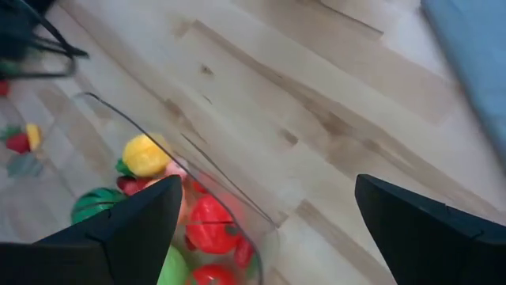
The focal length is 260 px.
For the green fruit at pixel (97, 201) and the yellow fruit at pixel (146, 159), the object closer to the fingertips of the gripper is the yellow fruit.
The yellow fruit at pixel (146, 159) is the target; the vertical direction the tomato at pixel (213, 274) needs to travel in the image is up.
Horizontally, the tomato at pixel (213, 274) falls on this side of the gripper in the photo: left
